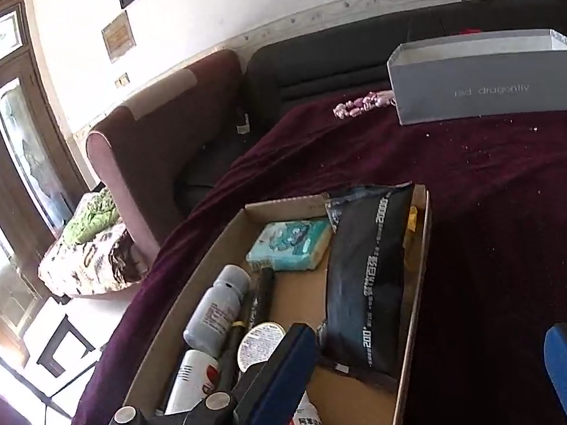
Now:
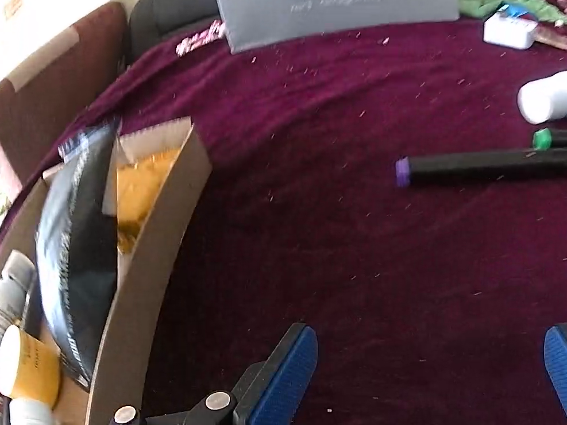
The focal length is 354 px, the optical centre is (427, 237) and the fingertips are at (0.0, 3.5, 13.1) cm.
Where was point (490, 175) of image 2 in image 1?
out of view
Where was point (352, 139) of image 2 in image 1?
[538, 211]
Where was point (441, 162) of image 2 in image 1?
out of view
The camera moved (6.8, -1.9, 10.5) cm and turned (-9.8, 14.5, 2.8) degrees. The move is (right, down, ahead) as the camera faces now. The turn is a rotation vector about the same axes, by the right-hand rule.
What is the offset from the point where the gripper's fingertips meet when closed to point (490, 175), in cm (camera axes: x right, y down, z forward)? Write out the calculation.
Match in image 1: out of view, so can't triangulate
Depth ≈ 19.0 cm
Right of the camera = (x - centre x) * depth / focal length = (490 - 427) * 19.0 / 354 = 3.4 cm
Down from the camera = (y - centre y) * depth / focal length = (175 - 237) * 19.0 / 354 = -3.3 cm
From the fingertips = (right, down, depth) - fingertips = (3.4, -3.3, 19.0) - (0.0, 3.5, 13.1) = (3.4, -6.8, 5.9) cm
Would closing now pinch that exact spot? no
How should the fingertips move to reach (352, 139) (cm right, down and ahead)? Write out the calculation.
Match in image 1: (538, 211)
Lens distortion: too large to triangulate
Depth ≈ 21.9 cm
Right of the camera ≈ -4.9 cm
Down from the camera ≈ -6.3 cm
From the fingertips = (right, down, depth) - fingertips = (-4.9, -6.3, 21.9) - (0.0, 3.5, 13.1) = (-4.9, -9.8, 8.8) cm
Would closing now pinch that exact spot? no
